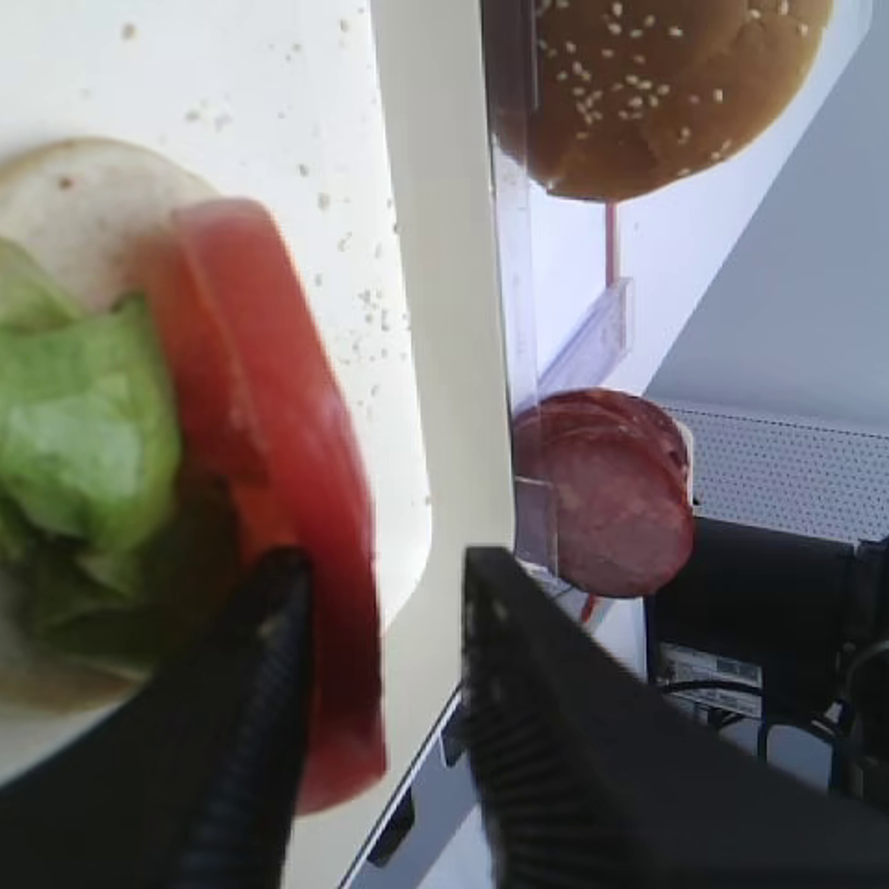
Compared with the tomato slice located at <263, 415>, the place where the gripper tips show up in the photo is lower.
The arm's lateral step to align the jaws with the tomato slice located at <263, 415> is 15 millimeters left.
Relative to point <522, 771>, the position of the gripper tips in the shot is higher.
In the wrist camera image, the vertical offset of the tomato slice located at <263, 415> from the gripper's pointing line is 31 millimeters up.
